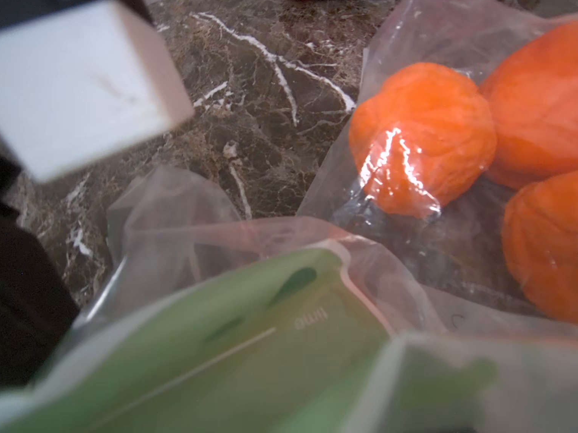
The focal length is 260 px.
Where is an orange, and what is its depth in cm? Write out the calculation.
Position in the image: (420, 131)
Opposite edges: (378, 93), (467, 188)
Size in pixels = sqrt((467 - 378)^2 + (188 - 93)^2) = 130 px
True size ≈ 5.9 cm
Distance = focal length * true size / size in pixels = 260 * 5.9 / 130 = 11.8 cm
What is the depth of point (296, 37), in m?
0.26
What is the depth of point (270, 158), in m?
0.19
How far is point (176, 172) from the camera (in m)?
0.20
